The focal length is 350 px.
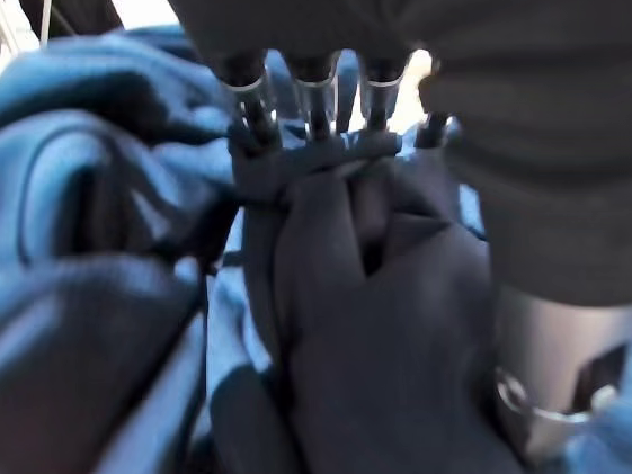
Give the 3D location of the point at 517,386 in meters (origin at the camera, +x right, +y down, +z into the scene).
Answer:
(0.045, 0.034, 0.076)

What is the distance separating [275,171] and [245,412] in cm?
8.3

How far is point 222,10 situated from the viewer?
7.5 centimetres

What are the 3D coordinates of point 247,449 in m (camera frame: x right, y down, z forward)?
(-0.017, 0.052, 0.084)

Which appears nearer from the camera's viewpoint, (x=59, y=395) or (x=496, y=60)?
(x=496, y=60)

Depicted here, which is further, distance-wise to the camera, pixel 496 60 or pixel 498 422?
pixel 498 422

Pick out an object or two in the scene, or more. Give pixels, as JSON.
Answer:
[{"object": "blue garment", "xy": [76, 250]}]

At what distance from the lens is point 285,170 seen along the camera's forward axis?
0.14 metres

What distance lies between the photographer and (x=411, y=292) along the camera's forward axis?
10.8 cm

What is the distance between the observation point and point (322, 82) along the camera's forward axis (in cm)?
11.8

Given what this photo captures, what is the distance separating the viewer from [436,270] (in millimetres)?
112

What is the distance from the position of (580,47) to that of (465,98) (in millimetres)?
16

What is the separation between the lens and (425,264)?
11.4cm

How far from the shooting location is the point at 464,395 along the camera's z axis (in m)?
0.09

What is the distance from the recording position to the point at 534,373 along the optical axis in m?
0.07

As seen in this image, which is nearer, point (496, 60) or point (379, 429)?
point (496, 60)

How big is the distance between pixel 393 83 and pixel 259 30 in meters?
0.06
